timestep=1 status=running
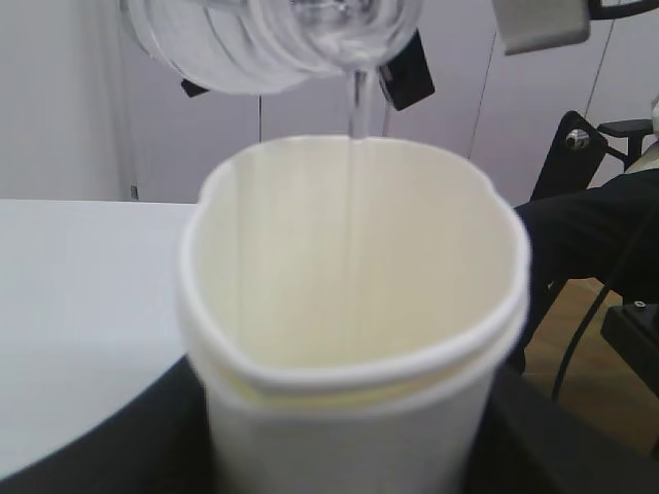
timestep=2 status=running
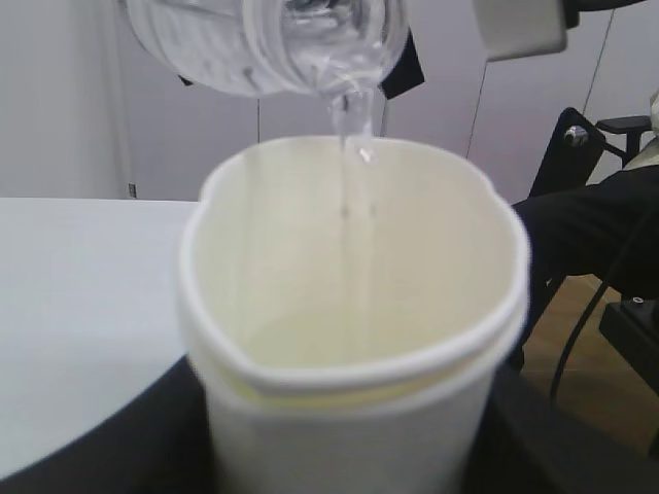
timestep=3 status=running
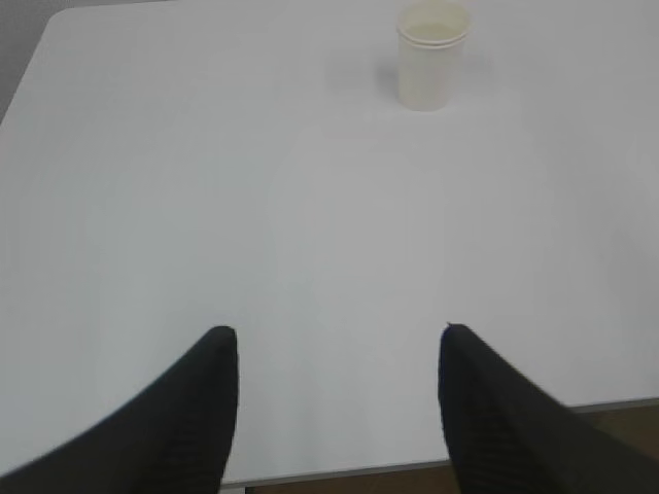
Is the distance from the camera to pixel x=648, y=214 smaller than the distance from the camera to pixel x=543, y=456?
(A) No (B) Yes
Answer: (A) No
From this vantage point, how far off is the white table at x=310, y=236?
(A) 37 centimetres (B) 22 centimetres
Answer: (A) 37 centimetres
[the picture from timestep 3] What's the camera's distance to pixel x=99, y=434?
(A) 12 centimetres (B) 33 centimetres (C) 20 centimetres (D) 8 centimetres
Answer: (D) 8 centimetres
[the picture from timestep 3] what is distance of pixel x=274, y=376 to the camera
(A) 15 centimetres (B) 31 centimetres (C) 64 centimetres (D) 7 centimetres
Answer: (B) 31 centimetres
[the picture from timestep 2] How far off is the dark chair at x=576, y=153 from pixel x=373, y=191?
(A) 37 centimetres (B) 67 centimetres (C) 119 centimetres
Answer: (C) 119 centimetres
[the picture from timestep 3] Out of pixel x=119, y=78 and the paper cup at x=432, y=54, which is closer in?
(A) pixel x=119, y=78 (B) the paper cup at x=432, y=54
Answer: (B) the paper cup at x=432, y=54
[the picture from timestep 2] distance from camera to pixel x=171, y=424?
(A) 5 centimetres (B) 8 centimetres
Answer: (B) 8 centimetres
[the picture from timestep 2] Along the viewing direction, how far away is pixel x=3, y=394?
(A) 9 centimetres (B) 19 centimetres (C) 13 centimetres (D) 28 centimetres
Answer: (D) 28 centimetres
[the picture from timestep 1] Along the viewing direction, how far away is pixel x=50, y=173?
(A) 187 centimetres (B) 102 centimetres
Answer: (B) 102 centimetres
